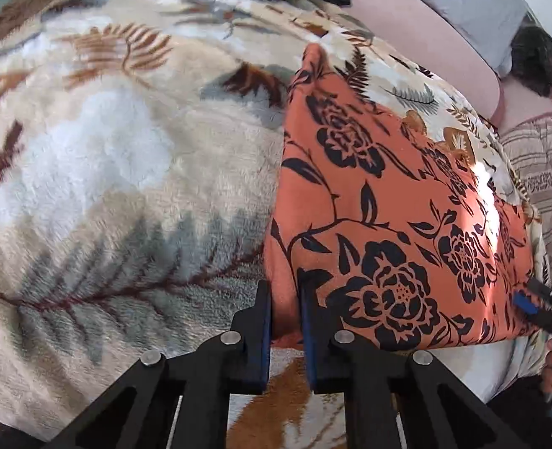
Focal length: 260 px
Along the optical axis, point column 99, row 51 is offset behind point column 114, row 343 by 7.0 centimeters.
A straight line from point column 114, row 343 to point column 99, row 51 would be 25.2 centimeters long.
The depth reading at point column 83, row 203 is 10.8 centimeters.
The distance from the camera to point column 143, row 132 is 13.5 centimeters.
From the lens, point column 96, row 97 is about 12.7 centimeters away.
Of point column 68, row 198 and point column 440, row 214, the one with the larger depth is point column 440, row 214.
